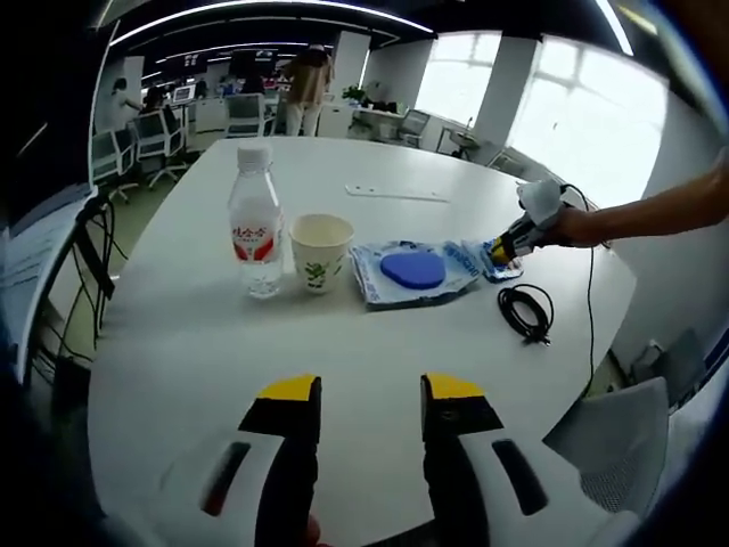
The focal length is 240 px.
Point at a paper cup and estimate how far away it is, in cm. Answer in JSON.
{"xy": [320, 236], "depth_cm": 29.2}
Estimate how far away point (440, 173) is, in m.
0.839
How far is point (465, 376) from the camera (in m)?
0.245
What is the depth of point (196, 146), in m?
2.778
